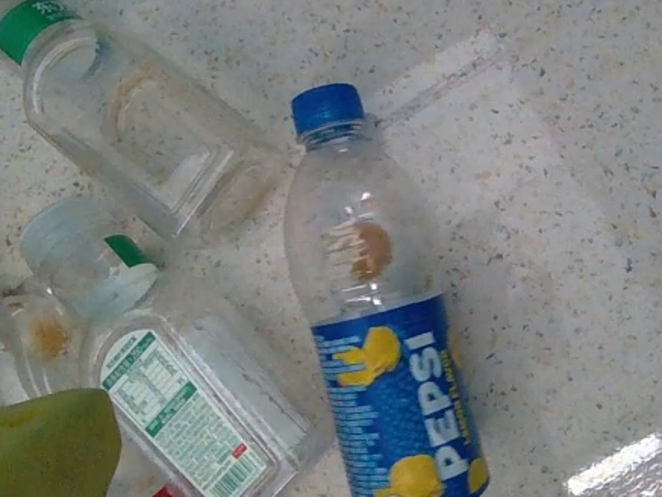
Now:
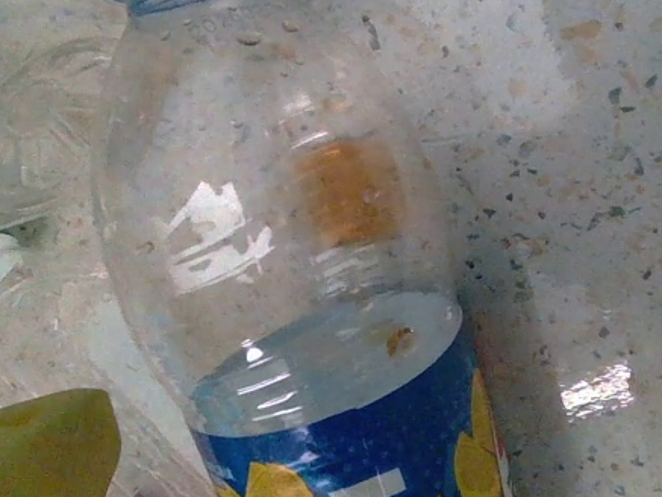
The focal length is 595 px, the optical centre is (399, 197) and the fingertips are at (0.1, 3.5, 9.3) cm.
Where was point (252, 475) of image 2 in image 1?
[369, 334]
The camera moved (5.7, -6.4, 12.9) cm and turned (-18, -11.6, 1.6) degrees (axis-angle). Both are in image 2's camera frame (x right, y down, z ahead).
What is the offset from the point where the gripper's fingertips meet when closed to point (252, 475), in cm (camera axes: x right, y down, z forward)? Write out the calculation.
Same point in image 1: (369, 334)
Lens distortion: small
Without the rotation = (369, 334) rotated by (18, 11.6, -1.6) degrees = (492, 143)
Parallax in y = 143 - 475 = -332 px
Pixels from centre = 143 - 197 = -54 px
Depth = (focal length × move down - pixels from centre × move ahead) / parallax = (595 × (-6.4) - (-54) × 12.9) / (-332) = (-3808 - (-696.6)) / (-332) = -3111.4 / (-332) = 9.4 cm
Right of the camera = (x - centre x) × depth / focal length = (252 - 399) × 9.4 / 595 = -2.3 cm
Down from the camera = (y - centre y) × depth / focal length = (475 - 197) × 9.4 / 595 = 4.4 cm
From the fingertips = (right, down, depth) - fingertips = (-2.3, 4.4, 9.4) - (0.1, 3.5, 9.3) = (-2.4, 0.9, 0.1) cm
Between the fingers? maybe
